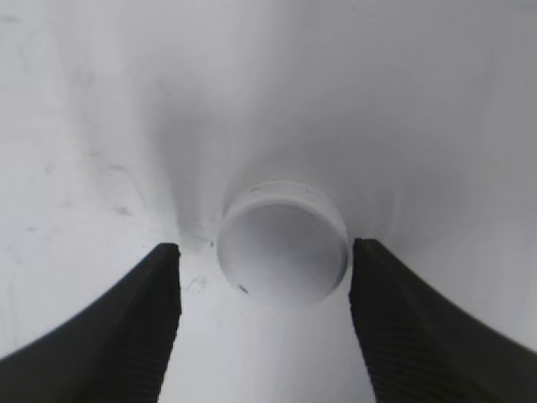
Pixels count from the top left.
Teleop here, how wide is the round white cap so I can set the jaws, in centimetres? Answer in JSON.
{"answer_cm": 3.6}

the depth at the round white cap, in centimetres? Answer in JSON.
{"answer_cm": 10.7}

